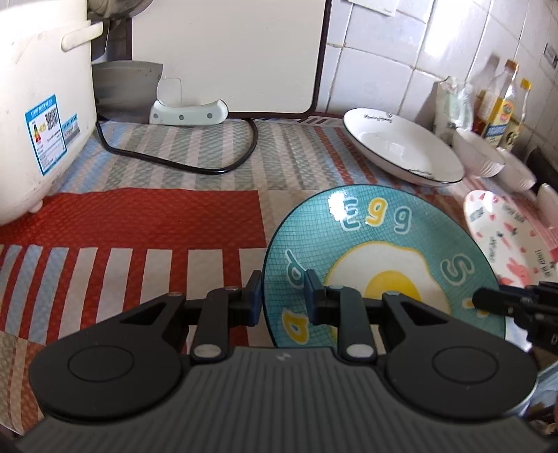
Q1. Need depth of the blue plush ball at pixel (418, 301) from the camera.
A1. I can't spot any blue plush ball.

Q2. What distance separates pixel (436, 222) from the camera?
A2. 196mm.

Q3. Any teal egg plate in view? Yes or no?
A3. Yes.

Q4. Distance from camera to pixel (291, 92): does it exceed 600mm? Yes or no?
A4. No.

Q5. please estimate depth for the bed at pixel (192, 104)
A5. This image doesn't seem to have a bed in it.

